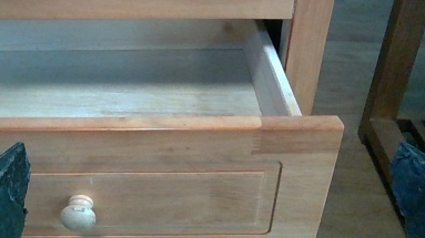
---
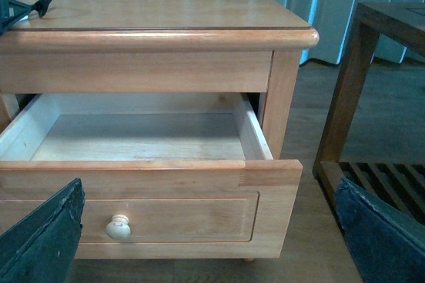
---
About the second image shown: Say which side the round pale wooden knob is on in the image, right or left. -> left
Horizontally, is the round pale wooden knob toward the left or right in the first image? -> left
